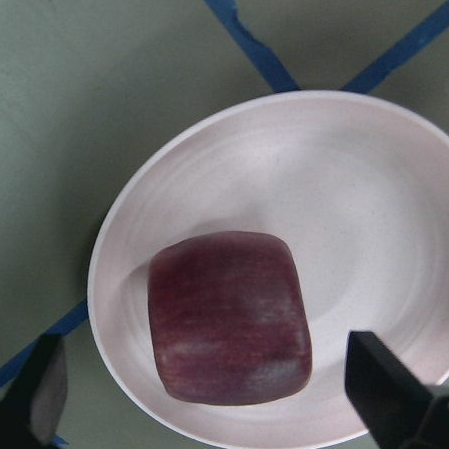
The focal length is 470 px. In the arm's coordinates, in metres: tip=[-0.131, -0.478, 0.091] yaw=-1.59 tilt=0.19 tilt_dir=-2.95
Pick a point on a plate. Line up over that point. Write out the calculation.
Plate: pixel (369, 192)
Where the gripper would land: (200, 323)
Offset right in the image ≈ 0.089 m
Offset up in the image ≈ 0.027 m
Image right, in the arm's axes = (cos(yaw), sin(yaw)) = (cos(-1.59), sin(-1.59)) = (-0.019, -1.000)
Image up, in the arm's axes = (-sin(yaw), cos(yaw)) = (1.000, -0.019)
Move = offset right × image right + offset up × image up = 0.089 × (-0.019, -1.000) + 0.027 × (1.000, -0.019) = (0.025, -0.090) m
New position = tip + move = (-0.131, -0.478) + (0.025, -0.090) = (-0.106, -0.568) m
Distance to move = √(0.025² + (-0.090)²) = 0.093 m
Lined up before moving (within 0.02 m)? 0.093 ≥ 0.02, so no
